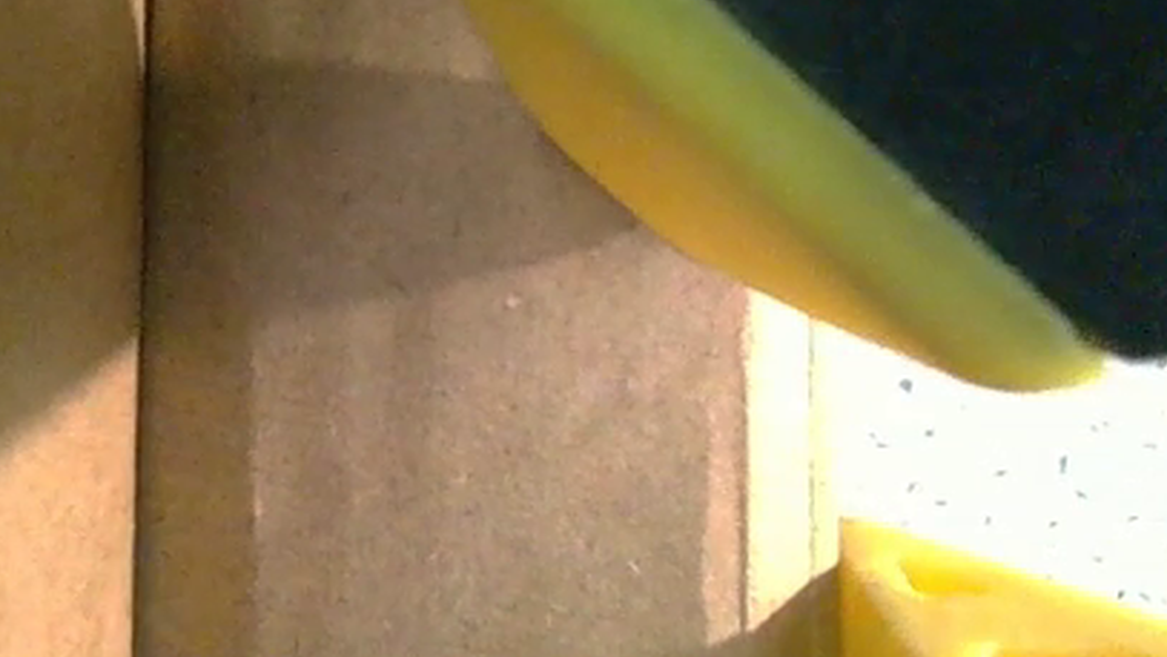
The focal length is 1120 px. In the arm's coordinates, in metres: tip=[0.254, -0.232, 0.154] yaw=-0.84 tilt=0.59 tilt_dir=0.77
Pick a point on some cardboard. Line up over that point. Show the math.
Cardboard: at (276, 480)
Spot straight below the gripper: (491, 580)
Gap right in the picture: about -0.013 m
Gap up in the picture: about 0.012 m
Picture right, in the arm's axes = (cos(yaw), sin(yaw)) = (cos(-0.84), sin(-0.84)) = (0.667, -0.745)
Picture up, in the arm's axes = (-sin(yaw), cos(yaw)) = (0.745, 0.667)
Move = gap right * picture right + gap up * picture up = -0.013 * (0.667, -0.745) + 0.012 * (0.745, 0.667) = (0.000, 0.018) m
New position = tip + move = (0.254, -0.232) + (0.000, 0.018) = (0.254, -0.214) m
Length of the move = sqrt(0.000^2 + 0.018^2) = 0.018 m
Lined up already (within 0.02 m)? 0.018 < 0.02, so yes
